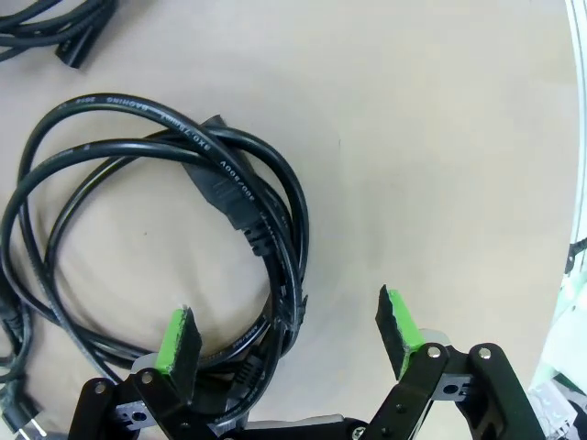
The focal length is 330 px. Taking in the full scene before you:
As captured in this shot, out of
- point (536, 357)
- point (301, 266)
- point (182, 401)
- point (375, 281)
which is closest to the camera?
point (182, 401)

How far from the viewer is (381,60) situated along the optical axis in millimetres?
130

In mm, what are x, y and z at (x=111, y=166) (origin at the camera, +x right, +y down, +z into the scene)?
(-82, -26, 132)

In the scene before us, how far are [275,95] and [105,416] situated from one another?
0.13 metres

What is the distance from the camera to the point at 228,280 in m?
0.16

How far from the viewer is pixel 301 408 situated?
20.0cm

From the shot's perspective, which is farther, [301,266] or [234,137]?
[301,266]

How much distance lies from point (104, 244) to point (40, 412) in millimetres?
207

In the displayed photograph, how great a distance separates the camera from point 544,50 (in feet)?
0.42

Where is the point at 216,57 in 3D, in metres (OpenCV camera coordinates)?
(-0.032, -0.070, 0.125)

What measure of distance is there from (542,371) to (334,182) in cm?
55.9

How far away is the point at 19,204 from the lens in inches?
4.51

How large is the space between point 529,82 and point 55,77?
24.1 cm

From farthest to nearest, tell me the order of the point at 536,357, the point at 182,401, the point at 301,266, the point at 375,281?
the point at 536,357
the point at 375,281
the point at 301,266
the point at 182,401

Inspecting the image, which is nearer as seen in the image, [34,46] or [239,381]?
[34,46]

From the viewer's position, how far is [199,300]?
0.16 m

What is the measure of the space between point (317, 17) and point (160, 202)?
0.354ft

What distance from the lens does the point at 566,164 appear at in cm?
15.3

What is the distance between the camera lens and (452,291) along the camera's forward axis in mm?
175

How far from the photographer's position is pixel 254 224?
0.13 metres

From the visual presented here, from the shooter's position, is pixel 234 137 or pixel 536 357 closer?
pixel 234 137

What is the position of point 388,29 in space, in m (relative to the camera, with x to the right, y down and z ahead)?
(0.042, -0.086, 0.125)

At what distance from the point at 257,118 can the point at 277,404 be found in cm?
17.4
